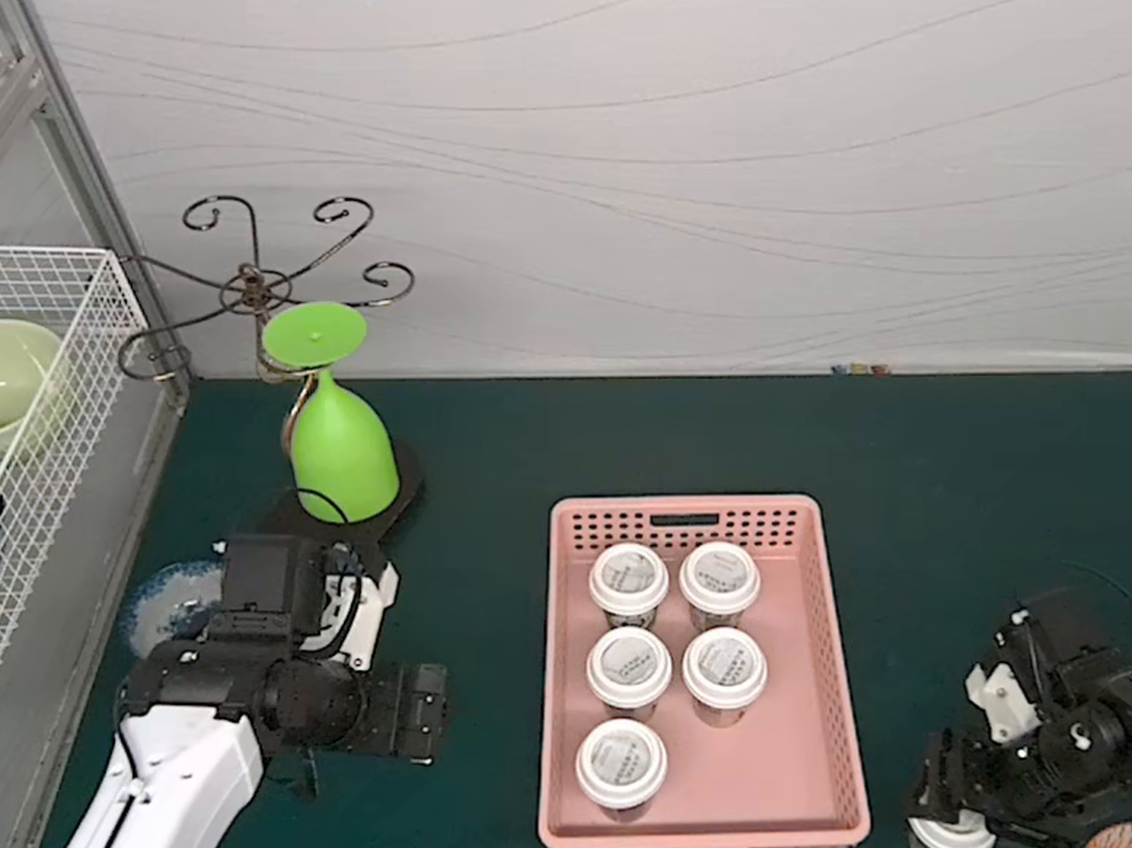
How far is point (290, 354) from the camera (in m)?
0.774
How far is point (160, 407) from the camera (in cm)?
124.1
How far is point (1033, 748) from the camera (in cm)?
72.3
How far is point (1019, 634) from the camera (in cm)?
71.9
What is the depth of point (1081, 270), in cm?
118.1
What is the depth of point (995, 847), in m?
0.822
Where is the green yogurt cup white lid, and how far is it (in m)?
(628, 582), 0.982 m
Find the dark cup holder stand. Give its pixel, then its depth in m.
(252, 289), 0.851 m
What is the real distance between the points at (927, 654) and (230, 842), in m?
0.680
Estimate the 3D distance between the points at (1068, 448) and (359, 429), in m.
0.784
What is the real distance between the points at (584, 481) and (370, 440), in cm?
30.0
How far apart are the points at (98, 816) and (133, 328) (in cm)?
43.4
